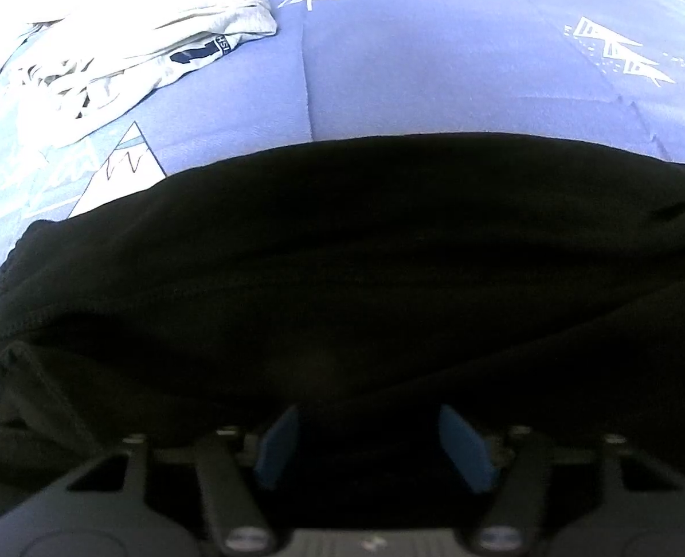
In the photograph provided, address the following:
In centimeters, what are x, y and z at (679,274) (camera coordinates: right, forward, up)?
(13.8, 13.5, 0.5)

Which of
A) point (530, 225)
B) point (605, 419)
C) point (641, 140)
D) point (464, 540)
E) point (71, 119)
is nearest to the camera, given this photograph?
point (464, 540)

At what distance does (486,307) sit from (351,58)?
0.263 m

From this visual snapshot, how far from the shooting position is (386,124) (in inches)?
10.24

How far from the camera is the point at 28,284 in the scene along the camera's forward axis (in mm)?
145

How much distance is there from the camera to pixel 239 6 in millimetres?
331

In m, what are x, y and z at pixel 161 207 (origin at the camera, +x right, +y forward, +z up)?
(-0.069, 0.152, 0.028)

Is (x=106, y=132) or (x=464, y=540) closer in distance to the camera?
(x=464, y=540)

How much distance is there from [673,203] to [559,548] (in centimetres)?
17.2

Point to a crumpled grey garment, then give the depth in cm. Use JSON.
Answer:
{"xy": [144, 50], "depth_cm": 30.9}

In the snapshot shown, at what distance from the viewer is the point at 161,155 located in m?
0.279

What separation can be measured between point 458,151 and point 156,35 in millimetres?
310

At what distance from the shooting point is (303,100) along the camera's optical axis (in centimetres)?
28.7

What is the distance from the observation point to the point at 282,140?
0.263m

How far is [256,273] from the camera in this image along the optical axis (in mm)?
145

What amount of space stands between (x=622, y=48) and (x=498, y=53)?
15.6 centimetres

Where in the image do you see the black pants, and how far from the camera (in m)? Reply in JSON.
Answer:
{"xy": [363, 273], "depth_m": 0.145}

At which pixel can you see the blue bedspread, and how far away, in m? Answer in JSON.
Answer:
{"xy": [419, 60], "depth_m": 0.305}

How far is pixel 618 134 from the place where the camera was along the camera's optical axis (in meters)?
0.239

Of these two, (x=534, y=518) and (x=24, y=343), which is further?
(x=24, y=343)
